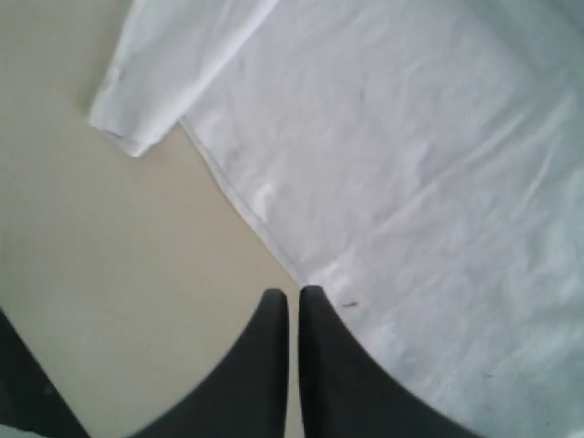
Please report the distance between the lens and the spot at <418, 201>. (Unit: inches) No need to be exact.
10
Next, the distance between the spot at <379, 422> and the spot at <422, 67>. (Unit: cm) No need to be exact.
22
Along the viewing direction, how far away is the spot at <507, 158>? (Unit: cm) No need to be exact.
23
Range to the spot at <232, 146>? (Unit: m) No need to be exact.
0.30
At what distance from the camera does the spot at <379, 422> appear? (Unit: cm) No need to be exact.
6
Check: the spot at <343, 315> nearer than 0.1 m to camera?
No.
